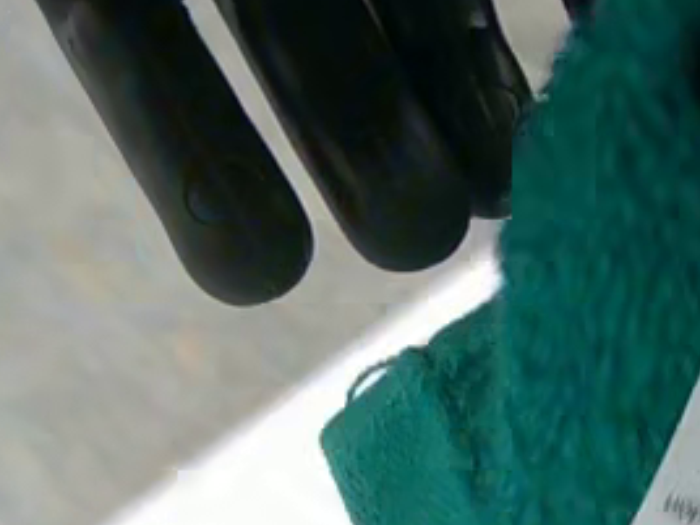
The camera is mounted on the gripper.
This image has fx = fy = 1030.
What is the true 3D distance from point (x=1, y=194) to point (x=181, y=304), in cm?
13.1
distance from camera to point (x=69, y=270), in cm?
70.4
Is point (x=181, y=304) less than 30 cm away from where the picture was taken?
No.
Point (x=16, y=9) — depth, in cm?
66.5
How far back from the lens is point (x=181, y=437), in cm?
74.0
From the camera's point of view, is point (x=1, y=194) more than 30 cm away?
Yes.
